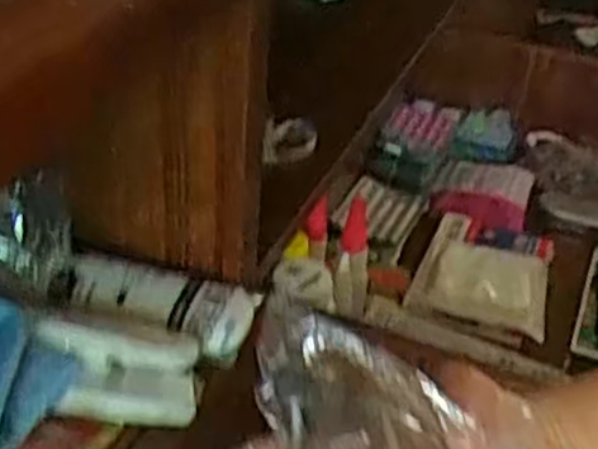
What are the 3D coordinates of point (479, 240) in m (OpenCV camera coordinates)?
(0.150, 0.014, 0.800)

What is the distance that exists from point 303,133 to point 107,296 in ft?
0.742

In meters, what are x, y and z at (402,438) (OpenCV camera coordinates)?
(0.027, 0.055, 0.244)

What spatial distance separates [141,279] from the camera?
0.514m

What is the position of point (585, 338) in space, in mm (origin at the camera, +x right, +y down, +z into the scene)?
(206, 82, 688)

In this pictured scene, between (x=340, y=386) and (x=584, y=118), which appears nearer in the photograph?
(x=340, y=386)

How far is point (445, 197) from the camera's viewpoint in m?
0.867

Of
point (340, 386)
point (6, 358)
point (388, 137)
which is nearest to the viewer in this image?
point (340, 386)

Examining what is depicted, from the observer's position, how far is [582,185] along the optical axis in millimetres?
880

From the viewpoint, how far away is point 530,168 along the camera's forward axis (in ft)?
2.975

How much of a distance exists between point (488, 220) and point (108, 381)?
0.481 meters

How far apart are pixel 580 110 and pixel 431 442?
2.404ft

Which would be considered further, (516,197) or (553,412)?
(516,197)

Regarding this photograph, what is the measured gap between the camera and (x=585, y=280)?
2.477 ft

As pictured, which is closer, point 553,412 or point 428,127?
point 553,412

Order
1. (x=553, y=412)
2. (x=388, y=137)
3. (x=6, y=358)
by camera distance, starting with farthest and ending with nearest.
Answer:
(x=388, y=137) → (x=6, y=358) → (x=553, y=412)

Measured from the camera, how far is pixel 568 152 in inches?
36.10

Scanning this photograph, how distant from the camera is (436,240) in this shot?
80.8 centimetres

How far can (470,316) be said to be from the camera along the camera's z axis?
0.717 meters

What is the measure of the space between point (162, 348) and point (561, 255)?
439 millimetres

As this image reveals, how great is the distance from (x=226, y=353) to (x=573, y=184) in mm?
497

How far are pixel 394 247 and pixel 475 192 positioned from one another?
129 mm

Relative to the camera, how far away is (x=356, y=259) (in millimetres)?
688
